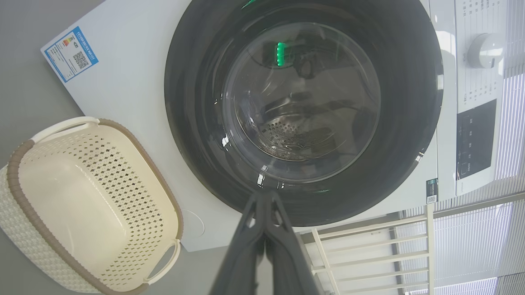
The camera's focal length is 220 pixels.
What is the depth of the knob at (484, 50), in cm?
33.0
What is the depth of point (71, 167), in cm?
41.6
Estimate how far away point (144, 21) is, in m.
0.352
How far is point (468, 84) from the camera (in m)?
0.353
